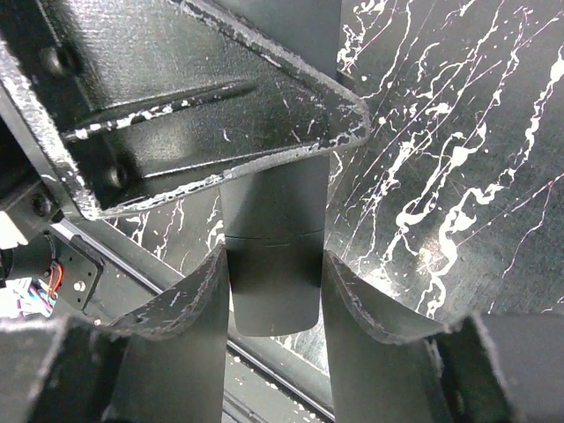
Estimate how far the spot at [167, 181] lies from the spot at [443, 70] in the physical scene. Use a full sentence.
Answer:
A string stretched from the spot at [443, 70] to the spot at [167, 181] would measure 12.7in.
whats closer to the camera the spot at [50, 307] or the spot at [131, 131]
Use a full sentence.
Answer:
Of the spot at [50, 307] and the spot at [131, 131], the lower depth value goes to the spot at [131, 131].
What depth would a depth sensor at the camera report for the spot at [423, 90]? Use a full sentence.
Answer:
Seen from the camera, the spot at [423, 90] lies at a depth of 13.1in.
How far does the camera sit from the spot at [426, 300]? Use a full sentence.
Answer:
The camera sees the spot at [426, 300] at a depth of 12.8in.
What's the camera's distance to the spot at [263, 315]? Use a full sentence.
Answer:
The estimated depth of the spot at [263, 315] from the camera is 5.6in.
